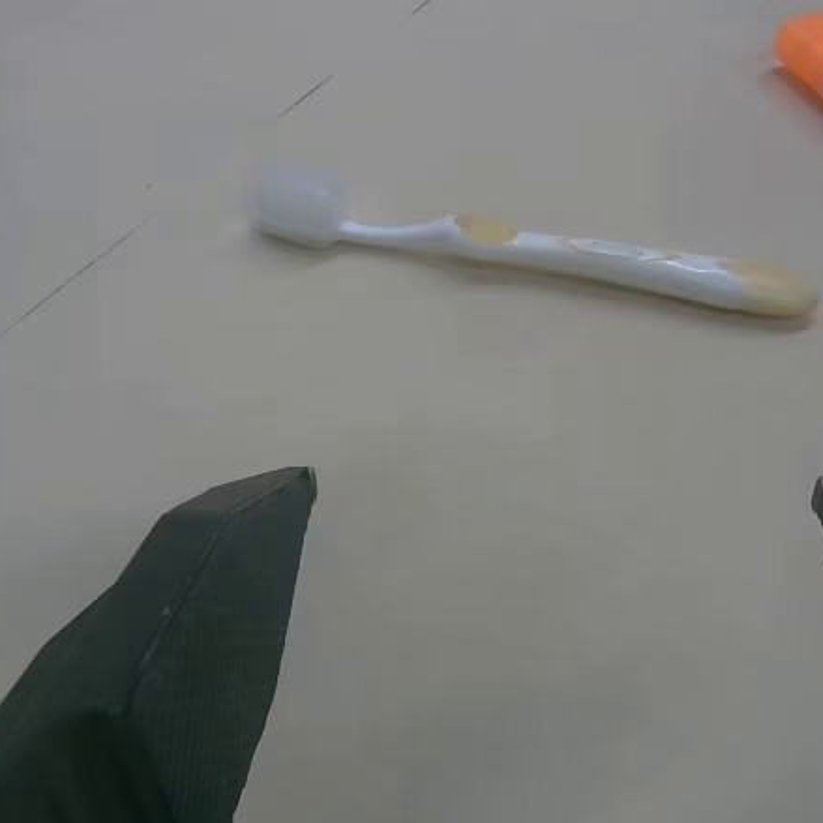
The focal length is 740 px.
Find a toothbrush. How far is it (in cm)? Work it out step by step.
Location: (555, 257)
Edges: (254, 199), (811, 311)
Size in the image = √((811 - 254)² + (311 - 199)²) = 568 px
True size ≈ 18.7 cm
Depth = focal length · true size / size in the image = 740 · 18.7 / 568 = 24.4 cm
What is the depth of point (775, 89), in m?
0.299
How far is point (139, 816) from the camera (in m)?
0.059
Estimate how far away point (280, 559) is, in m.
0.088
